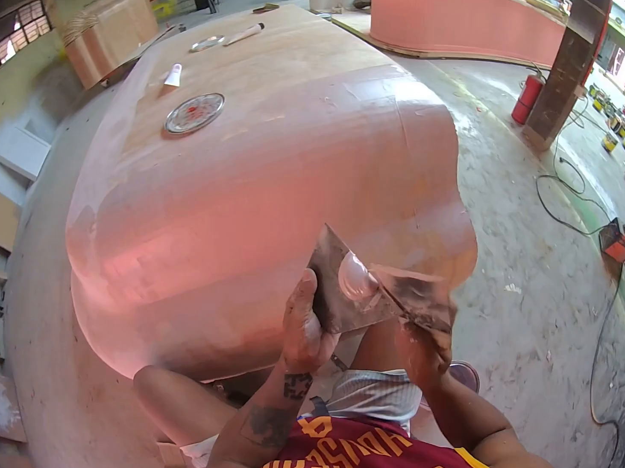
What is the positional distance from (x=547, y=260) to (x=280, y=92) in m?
1.29

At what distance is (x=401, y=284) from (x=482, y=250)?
89.1 centimetres

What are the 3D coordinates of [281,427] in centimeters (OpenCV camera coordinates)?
(-4.8, 27.3, 29.6)

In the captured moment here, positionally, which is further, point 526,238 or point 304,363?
point 526,238

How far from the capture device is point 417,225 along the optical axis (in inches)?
20.02

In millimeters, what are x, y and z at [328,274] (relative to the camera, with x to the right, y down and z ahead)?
(20, 51, 328)

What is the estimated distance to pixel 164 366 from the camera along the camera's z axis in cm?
45.8

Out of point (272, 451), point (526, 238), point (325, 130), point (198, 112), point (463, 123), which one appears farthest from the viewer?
point (463, 123)

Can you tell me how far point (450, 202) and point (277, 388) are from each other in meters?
0.50

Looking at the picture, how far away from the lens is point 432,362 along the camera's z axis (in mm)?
244

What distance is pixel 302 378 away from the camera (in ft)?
1.03

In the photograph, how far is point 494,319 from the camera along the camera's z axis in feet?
2.58

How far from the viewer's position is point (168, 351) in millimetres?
455

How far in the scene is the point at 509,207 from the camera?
1.02 m

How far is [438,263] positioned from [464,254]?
7.8cm

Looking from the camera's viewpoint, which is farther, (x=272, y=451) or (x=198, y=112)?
(x=198, y=112)

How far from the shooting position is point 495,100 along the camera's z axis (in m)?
1.45

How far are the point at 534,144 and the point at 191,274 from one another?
1.91 m

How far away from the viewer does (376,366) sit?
432 mm

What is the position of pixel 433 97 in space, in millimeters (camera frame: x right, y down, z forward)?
(260, -301, 474)

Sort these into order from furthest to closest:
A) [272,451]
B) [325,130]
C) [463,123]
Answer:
[463,123], [325,130], [272,451]

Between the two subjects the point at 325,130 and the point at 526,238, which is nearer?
the point at 325,130

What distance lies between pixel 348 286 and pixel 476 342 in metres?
0.79
